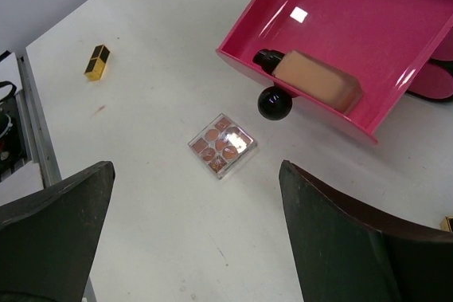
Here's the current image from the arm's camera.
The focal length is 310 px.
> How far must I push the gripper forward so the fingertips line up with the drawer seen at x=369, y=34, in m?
0.158
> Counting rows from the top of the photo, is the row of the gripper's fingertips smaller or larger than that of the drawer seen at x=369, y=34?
larger
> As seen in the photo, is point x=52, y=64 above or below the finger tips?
above
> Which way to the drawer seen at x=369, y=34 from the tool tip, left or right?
right
